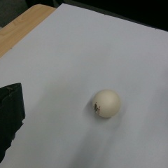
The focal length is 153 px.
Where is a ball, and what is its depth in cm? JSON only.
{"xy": [105, 103], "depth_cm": 20.3}
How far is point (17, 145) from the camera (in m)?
0.208
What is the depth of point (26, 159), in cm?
19.7
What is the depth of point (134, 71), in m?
0.277
